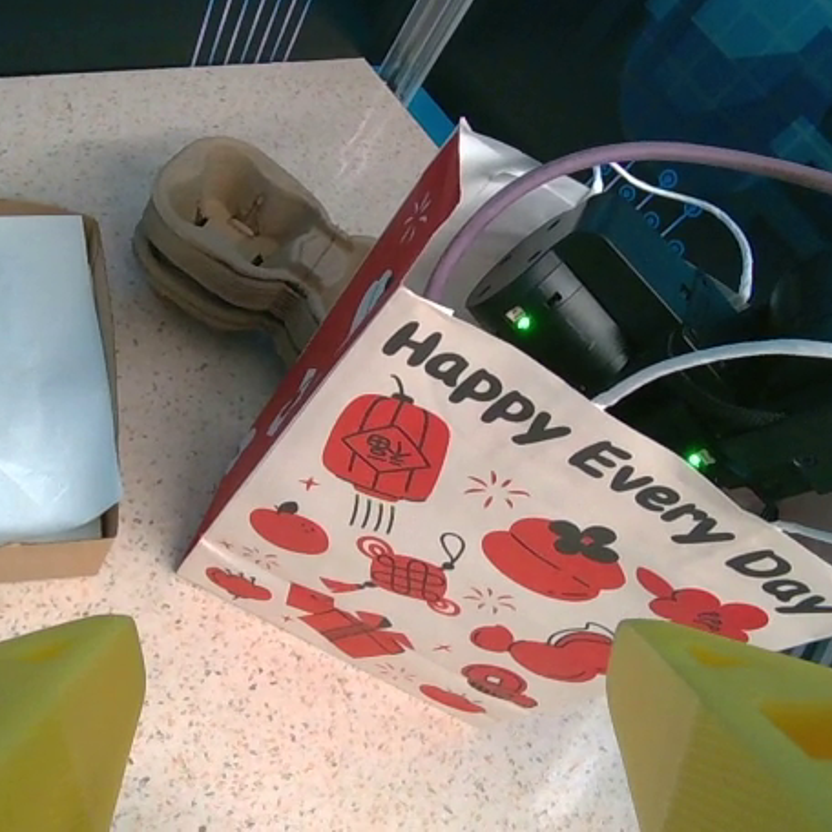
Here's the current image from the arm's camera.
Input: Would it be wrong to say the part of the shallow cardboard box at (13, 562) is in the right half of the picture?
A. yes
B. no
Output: A. yes
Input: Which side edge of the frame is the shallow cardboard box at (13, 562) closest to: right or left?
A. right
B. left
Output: B. left
